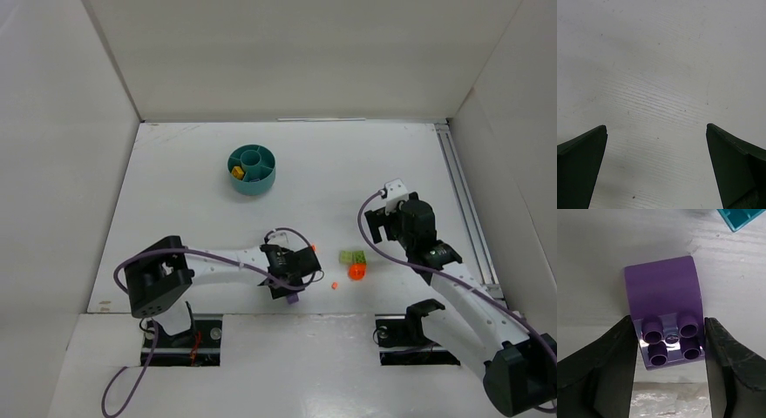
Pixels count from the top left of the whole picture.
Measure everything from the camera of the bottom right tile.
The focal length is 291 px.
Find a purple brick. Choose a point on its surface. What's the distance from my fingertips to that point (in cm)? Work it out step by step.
Where the fingertips would meet: pixel (669, 322), depth: about 14.9 cm
Purple brick: pixel (663, 296), depth: about 12.7 cm
Forward = object depth - fingertip depth = 12.7 - 14.9 = -2.2 cm
Right of the fingertips: about -0.2 cm
Down from the fingertips: about -1.4 cm
Distance = sqrt(forward^2 + right^2 + down^2) = sqrt((-2.2)^2 + (-0.2)^2 + (-1.4)^2) = 2.6 cm
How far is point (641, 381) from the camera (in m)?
0.180
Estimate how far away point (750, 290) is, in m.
0.152
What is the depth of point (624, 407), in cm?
11.2
